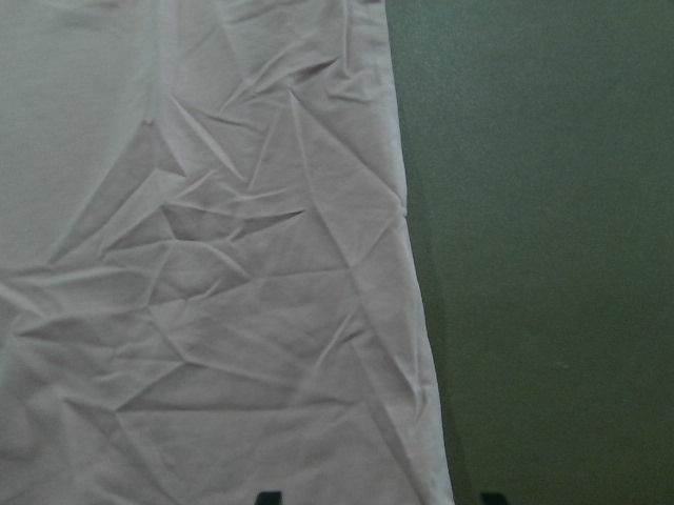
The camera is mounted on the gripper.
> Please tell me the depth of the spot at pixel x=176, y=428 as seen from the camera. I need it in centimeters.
About 18.7 centimeters
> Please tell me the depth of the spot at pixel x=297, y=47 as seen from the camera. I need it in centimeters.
About 22.7 centimeters
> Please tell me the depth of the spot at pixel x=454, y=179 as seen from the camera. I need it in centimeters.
About 20.7 centimeters
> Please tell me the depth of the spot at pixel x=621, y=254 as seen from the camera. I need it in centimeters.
About 19.6 centimeters
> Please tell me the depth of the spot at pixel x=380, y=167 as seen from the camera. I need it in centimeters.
About 20.6 centimeters
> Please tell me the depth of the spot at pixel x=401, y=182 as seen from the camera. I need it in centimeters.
About 20.4 centimeters
